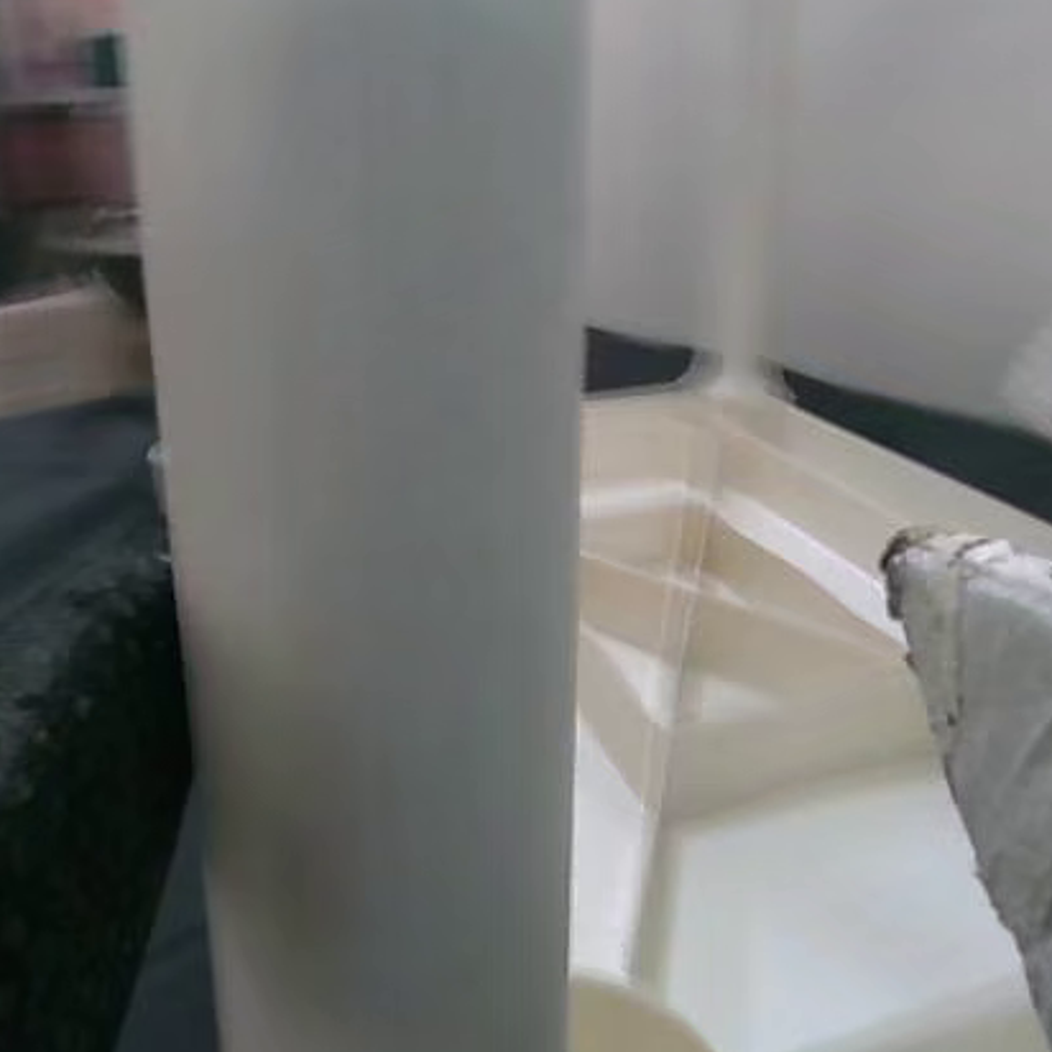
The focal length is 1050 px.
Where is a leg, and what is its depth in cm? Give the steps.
Position in the image: (379, 506)
Edges: (169, 477), (578, 477)
Size in pixels = 578 - 169 = 409 px
Real size ~ 3.1 cm
Distance = focal length * real size / size in pixels = 1050 * 3.1 / 409 = 8.0 cm
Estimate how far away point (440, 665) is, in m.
0.078
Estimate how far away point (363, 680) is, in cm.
7.7
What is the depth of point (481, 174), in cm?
7.1
